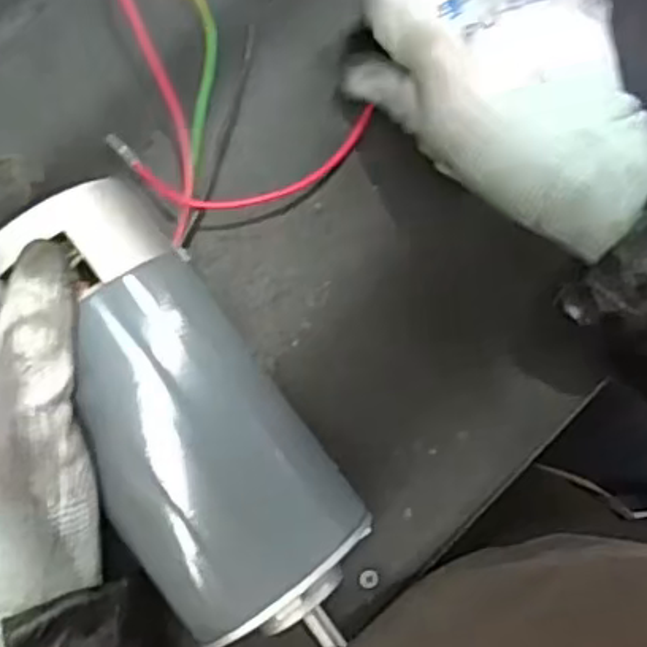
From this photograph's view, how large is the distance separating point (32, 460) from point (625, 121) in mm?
239

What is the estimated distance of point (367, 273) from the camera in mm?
407

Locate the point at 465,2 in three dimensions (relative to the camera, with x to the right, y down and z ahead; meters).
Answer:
(0.052, -0.118, 0.323)

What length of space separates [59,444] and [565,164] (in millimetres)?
202

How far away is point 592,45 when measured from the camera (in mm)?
328

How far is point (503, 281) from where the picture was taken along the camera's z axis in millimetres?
405

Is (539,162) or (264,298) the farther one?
(264,298)

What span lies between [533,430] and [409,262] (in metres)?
0.09

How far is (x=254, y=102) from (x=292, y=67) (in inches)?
0.97

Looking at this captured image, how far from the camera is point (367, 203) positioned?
409 mm

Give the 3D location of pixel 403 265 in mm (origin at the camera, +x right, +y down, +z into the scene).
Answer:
(37, -27, 409)

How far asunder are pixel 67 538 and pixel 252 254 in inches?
5.92

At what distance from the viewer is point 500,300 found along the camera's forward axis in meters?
0.40

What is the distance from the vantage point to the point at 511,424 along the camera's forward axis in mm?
401

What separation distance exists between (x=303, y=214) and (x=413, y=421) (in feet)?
0.35

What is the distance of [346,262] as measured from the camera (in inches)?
16.00

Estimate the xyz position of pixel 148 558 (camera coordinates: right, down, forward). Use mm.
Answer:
(-65, 87, 333)

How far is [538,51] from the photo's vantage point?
0.32m

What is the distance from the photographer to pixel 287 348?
15.69 inches

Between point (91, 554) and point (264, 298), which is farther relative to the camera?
point (264, 298)
